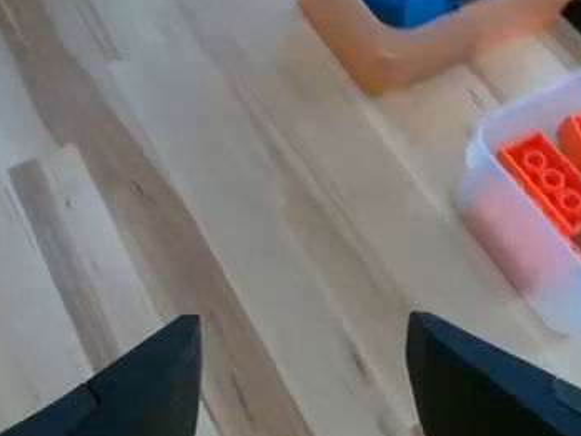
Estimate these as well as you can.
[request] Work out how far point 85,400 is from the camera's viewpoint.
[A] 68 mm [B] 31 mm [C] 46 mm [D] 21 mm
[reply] A
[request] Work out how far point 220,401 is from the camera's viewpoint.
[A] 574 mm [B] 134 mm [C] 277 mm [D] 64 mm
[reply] C
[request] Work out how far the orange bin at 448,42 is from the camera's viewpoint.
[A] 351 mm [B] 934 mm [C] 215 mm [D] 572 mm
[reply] A
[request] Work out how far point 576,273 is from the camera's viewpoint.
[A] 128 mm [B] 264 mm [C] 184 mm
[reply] B
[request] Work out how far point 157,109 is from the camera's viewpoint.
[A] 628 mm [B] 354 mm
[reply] B
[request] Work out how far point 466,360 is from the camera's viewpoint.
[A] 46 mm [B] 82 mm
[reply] B
